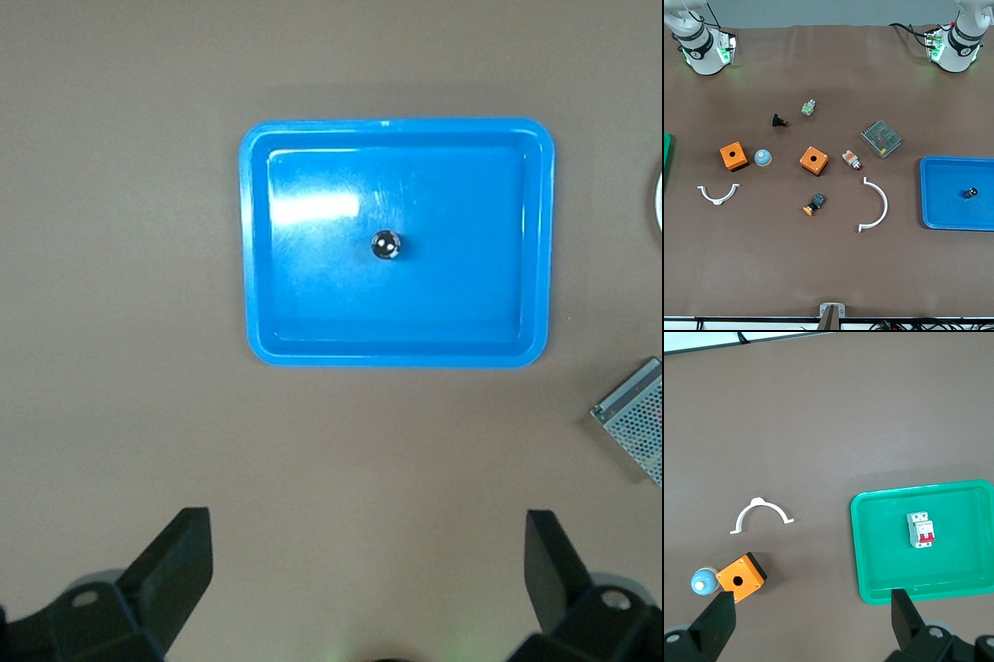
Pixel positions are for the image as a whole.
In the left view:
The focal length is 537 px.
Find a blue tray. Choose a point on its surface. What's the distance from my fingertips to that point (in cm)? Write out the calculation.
Where the fingertips would meet: at (367, 538), depth ≈ 16.4 cm
Blue tray: at (397, 351), depth ≈ 60.9 cm
Forward = object depth - fingertip depth = 60.9 - 16.4 = 44.5 cm
Right of the fingertips ≈ 0.6 cm
Down from the fingertips ≈ -4.6 cm
Straight-line distance = √(forward² + right² + down²) = √(44.5² + 0.6² + (-4.6)²) = 44.7 cm
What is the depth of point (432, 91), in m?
0.575
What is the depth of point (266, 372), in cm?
63.4
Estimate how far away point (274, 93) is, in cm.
58.2
